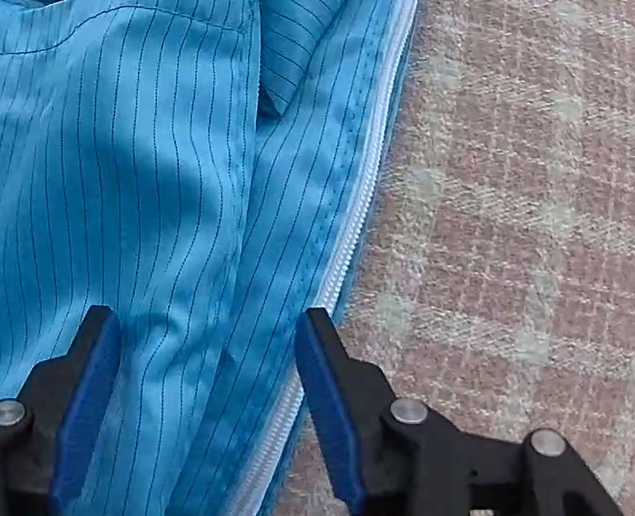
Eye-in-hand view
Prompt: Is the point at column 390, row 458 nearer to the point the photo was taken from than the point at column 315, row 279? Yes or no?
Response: Yes

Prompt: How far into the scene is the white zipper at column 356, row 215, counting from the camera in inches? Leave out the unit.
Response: 5.2

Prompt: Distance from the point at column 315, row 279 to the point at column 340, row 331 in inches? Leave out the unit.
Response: 0.9

